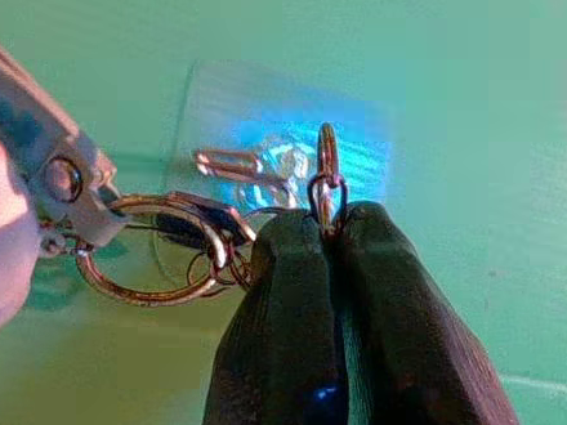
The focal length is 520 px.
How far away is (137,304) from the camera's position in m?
0.10

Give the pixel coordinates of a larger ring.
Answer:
[147, 249]

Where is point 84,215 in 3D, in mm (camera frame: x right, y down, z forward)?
(-37, 1, 98)

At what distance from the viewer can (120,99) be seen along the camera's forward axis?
113 millimetres

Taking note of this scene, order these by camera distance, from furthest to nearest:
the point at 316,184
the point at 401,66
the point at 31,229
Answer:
the point at 401,66 → the point at 316,184 → the point at 31,229

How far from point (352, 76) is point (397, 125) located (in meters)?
0.02

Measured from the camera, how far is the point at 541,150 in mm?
157

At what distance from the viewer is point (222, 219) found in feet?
0.35

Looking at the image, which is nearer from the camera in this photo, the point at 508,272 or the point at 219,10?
the point at 219,10

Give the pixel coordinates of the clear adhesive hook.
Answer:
[258,164]

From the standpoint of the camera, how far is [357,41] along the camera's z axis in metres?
0.14

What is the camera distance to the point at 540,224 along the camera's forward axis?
6.12 inches

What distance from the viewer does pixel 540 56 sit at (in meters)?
0.16

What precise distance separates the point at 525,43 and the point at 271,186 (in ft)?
0.30

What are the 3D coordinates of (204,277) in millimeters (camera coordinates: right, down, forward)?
(-16, 13, 110)

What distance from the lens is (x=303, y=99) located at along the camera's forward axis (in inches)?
5.10

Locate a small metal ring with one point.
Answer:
[326, 171]

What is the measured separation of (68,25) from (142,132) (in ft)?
0.09

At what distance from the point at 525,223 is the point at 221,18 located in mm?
103
